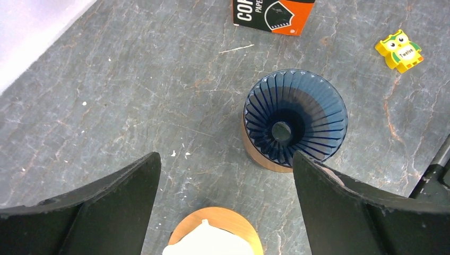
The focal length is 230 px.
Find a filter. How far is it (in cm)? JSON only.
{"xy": [295, 119], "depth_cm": 26.8}
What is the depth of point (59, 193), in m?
0.40
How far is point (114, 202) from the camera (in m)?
0.09
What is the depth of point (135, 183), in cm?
10.6
